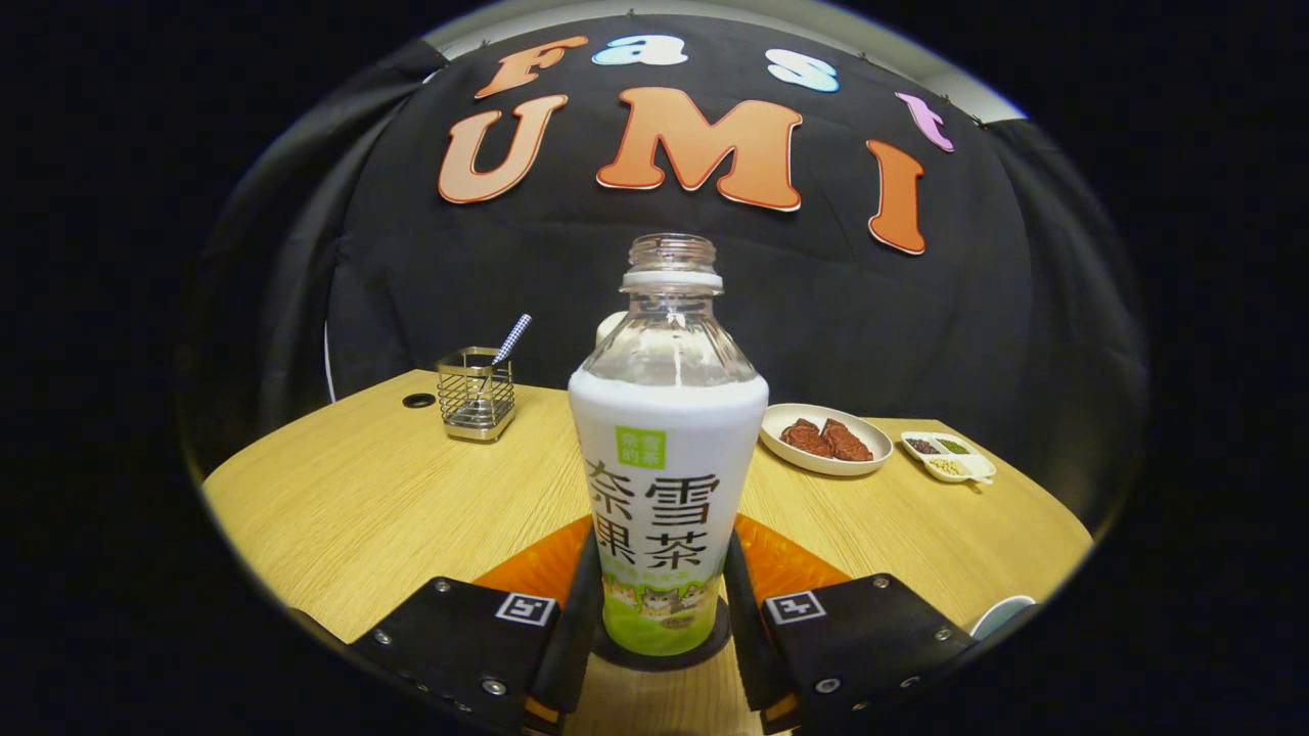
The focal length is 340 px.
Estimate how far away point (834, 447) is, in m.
0.37
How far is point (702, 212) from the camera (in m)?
0.47
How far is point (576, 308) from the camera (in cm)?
52.4
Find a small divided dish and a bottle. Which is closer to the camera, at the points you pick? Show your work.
Small divided dish: pixel (934, 446), depth ≈ 38.4 cm
Bottle: pixel (666, 386), depth ≈ 7.7 cm
Comparison: 7.7 < 38.4
Closer to the camera: bottle
